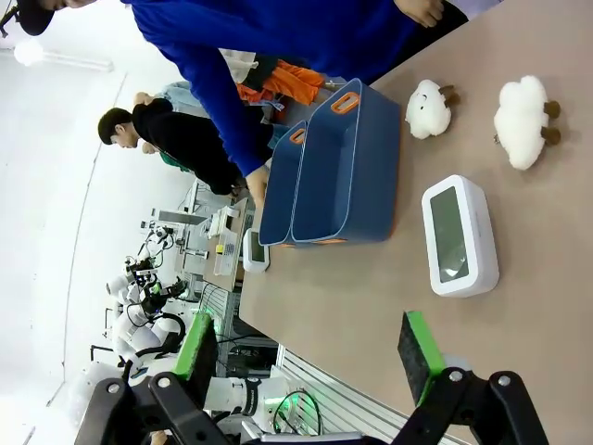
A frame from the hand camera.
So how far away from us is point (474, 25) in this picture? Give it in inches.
Estimated at 15.9 in.
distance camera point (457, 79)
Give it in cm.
Depth: 43.5 cm.
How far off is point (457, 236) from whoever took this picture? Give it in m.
Its depth is about 0.348 m.
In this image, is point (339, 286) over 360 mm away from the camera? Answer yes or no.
Yes.
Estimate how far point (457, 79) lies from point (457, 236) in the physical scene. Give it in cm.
They're about 26.0 cm apart.
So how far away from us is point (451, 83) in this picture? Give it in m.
Estimated at 0.444 m.
